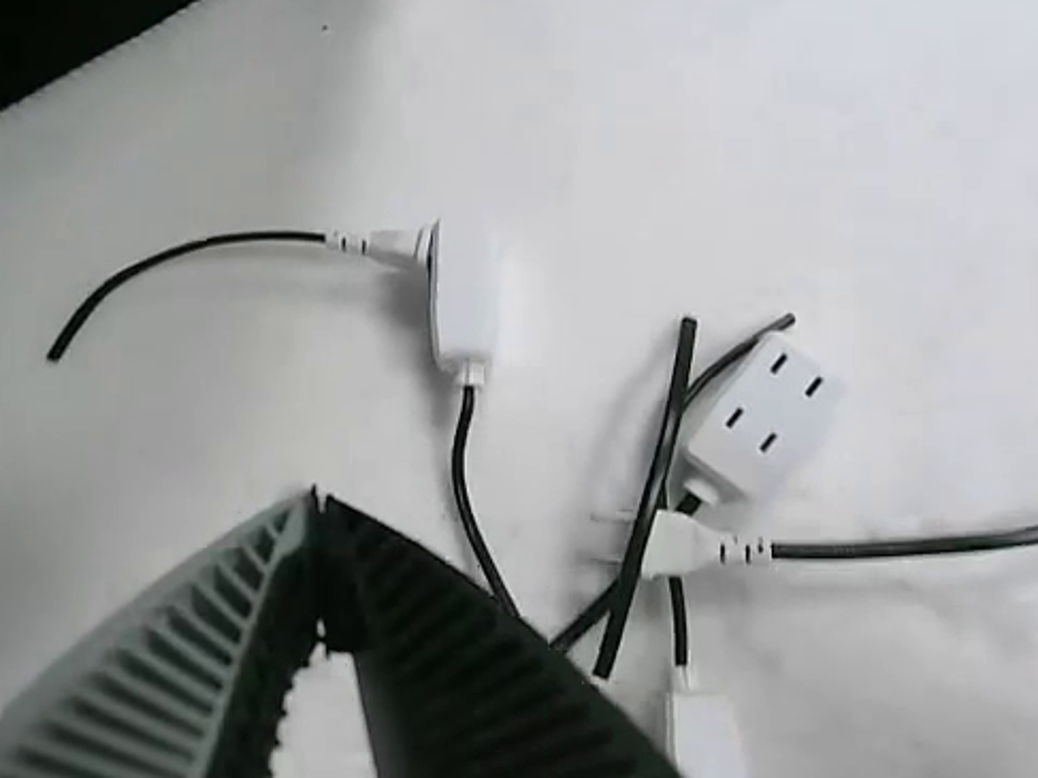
Tip to tip, the plug located at 768,418 measures about 5.3 cm.
The real width of the plug located at 768,418 is roughly 3.1 cm.
The range from the camera to the plug located at 768,418 is 29.4 cm.
